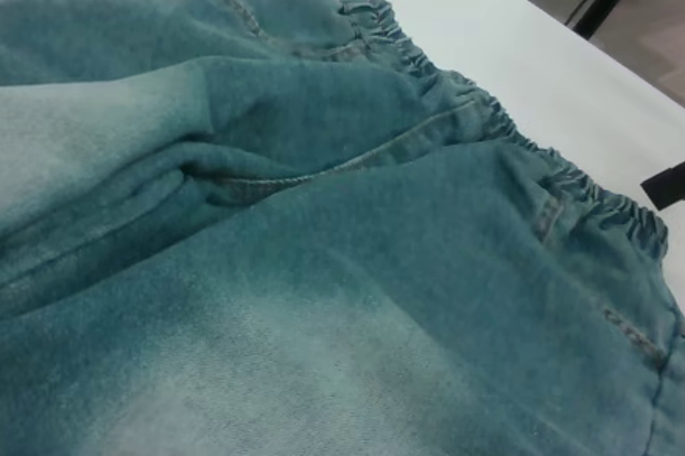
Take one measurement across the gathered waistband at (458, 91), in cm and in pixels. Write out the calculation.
True span: about 22.3 cm
Edges: (343, 0), (664, 254)
Apparent span = sqrt((664 - 343)^2 + (254 - 0)^2) = 409 px
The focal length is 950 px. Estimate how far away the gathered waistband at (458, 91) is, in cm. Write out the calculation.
Depth = focal length * true span / apparent span = 950 * 22.3 / 409 = 51.8 cm
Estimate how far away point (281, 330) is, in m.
0.322
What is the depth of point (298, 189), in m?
0.378
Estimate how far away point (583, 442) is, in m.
0.355
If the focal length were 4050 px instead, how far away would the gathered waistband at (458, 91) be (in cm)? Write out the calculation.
Depth = focal length * true span / apparent span = 4050 * 22.3 / 409 = 220.8 cm
